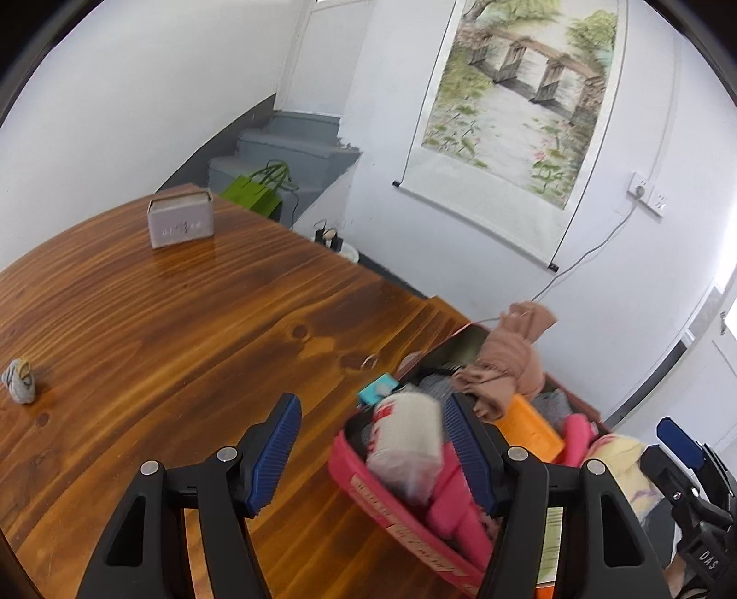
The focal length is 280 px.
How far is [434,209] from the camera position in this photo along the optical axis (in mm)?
1129

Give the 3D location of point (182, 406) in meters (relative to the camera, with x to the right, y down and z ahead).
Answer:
(-0.151, 0.065, 0.181)

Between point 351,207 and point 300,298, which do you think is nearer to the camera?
point 300,298

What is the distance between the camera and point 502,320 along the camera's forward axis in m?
0.217

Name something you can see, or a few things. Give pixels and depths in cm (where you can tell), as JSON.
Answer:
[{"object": "grey box", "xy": [181, 224], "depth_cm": 33.1}, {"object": "small rolled sock", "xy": [19, 380]}, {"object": "wooden table", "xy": [184, 332], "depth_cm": 23.4}, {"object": "tan knotted cloth", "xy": [507, 364], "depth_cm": 18.6}, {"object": "red-rimmed box", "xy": [396, 521], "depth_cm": 12.7}]

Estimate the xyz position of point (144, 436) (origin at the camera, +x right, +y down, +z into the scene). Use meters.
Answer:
(-0.174, 0.085, 0.151)

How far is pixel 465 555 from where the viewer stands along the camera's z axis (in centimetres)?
10.4

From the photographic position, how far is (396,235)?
1.305m

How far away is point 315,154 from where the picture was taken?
1.162 meters

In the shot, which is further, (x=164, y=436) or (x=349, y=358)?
(x=349, y=358)

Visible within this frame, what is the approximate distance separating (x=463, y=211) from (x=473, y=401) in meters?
1.070

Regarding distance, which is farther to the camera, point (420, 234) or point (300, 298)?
point (420, 234)

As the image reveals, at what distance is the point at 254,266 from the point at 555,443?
1.207ft

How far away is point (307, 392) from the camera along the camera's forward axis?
8.84 inches

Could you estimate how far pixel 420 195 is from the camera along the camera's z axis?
1140 millimetres

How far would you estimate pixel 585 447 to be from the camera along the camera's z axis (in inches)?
5.29

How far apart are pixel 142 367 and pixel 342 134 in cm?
150.1

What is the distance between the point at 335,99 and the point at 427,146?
70.6cm
